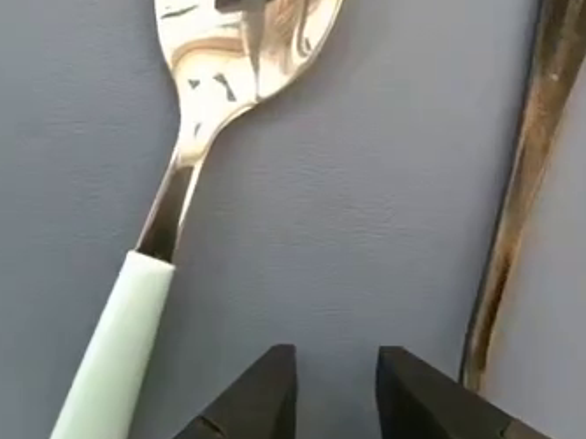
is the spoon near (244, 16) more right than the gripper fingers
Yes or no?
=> No.
